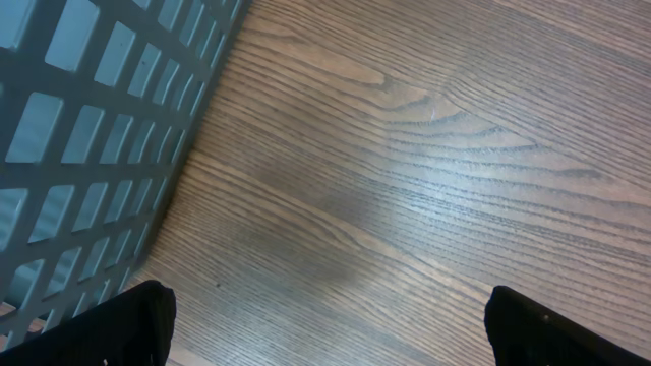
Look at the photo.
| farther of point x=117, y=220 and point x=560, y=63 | Point x=560, y=63. |
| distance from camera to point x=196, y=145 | 28 cm. |
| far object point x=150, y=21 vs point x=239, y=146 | Point x=239, y=146. |
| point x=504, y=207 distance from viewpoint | 27 cm. |
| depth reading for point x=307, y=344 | 28 cm. |
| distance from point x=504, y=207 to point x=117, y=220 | 28 cm. |
